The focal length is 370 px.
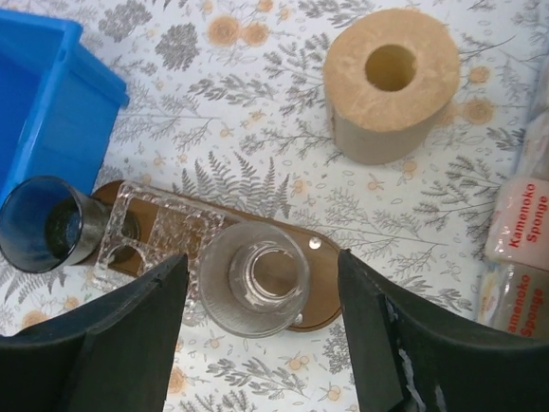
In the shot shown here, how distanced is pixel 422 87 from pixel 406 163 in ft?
0.369

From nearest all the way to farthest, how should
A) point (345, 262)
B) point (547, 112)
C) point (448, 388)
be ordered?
point (448, 388), point (345, 262), point (547, 112)

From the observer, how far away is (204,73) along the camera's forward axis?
44.8 centimetres

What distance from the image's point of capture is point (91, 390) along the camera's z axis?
6.7 cm

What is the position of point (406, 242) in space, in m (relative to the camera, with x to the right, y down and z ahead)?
(0.134, 0.037, 0.380)

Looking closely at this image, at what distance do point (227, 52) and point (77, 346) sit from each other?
436mm

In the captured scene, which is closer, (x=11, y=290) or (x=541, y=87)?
(x=541, y=87)

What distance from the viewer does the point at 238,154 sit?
0.426 m

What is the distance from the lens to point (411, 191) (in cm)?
38.7

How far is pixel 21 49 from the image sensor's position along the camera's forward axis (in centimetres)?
44.2

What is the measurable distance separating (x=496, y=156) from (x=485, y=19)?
0.485 feet

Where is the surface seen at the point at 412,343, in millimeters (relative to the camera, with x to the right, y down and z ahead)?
(28, 27, 74)

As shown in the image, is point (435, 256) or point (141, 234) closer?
point (435, 256)

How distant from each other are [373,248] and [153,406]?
1.029 ft

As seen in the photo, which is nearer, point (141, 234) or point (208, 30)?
point (141, 234)

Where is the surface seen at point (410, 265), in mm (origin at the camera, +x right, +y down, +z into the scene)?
(137, 60, 377)

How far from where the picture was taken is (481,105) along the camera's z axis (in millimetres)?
386

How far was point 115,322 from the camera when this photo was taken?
7.8 cm

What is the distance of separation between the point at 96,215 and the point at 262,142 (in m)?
0.192

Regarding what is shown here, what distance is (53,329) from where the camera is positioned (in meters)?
0.072

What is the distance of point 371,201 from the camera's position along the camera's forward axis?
1.287ft

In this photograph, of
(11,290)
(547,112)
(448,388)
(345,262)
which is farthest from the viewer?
(11,290)

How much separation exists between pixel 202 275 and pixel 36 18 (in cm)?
31.3
